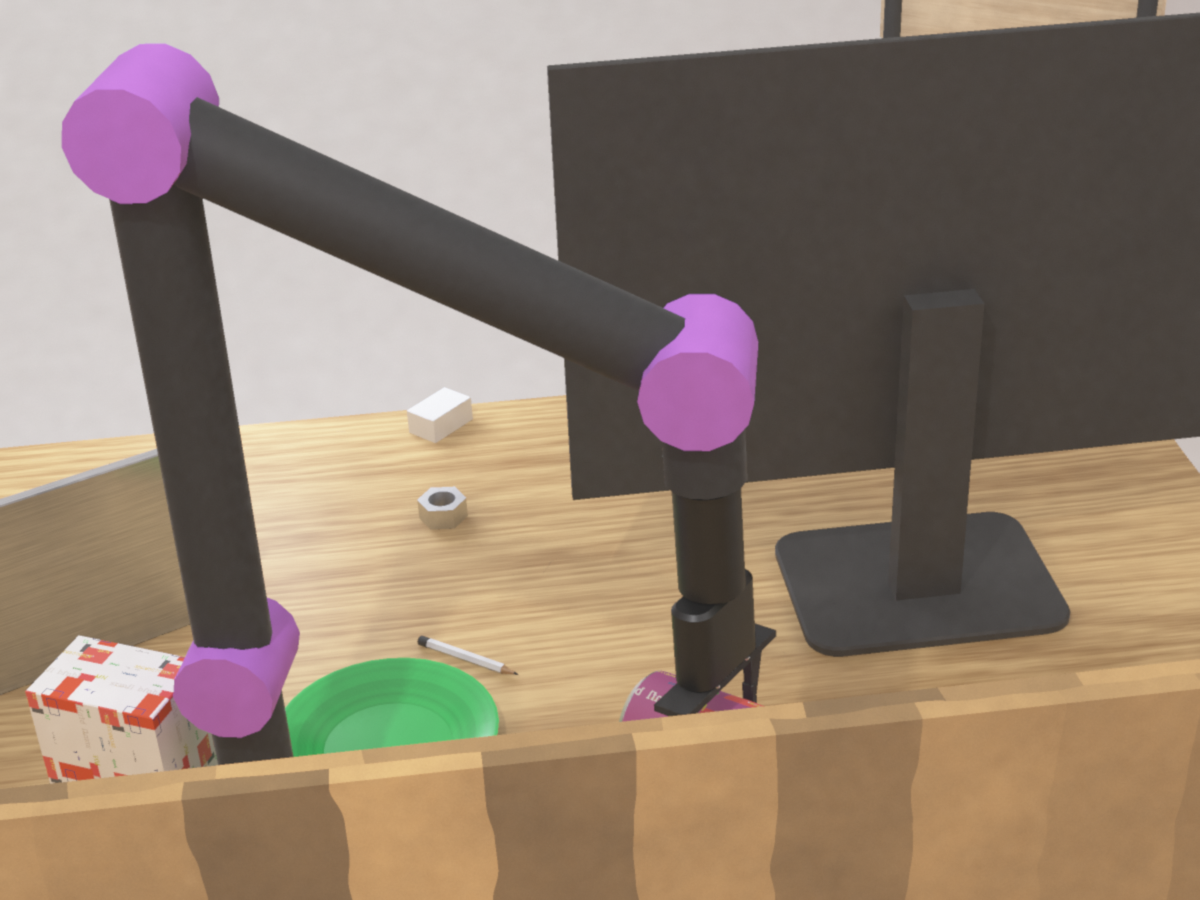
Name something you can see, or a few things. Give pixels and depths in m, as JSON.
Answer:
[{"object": "monitor", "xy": [902, 282], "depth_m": 1.352}, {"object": "block", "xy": [439, 415], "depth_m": 1.732}]

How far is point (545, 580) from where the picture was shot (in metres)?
1.539

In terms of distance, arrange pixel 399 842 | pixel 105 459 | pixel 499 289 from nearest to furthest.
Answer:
pixel 399 842
pixel 499 289
pixel 105 459

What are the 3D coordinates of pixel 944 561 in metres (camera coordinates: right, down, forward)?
(0.282, 0.091, 1.463)

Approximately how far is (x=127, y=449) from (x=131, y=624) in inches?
13.05

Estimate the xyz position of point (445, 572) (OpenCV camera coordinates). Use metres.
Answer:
(-0.135, 0.107, 1.555)

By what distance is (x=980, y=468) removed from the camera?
166.1 cm

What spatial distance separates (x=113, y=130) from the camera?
0.922 meters

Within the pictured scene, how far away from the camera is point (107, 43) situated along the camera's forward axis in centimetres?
469.6

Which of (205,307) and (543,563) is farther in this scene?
(543,563)

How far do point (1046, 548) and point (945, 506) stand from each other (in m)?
0.164

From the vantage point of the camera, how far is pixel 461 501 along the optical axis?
161.2 cm

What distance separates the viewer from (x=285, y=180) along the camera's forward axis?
3.105ft

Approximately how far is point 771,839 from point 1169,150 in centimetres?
72.8

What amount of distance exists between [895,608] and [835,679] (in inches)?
3.79

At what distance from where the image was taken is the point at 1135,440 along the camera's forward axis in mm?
1455

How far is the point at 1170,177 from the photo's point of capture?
1.333 metres

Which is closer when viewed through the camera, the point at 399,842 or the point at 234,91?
the point at 399,842
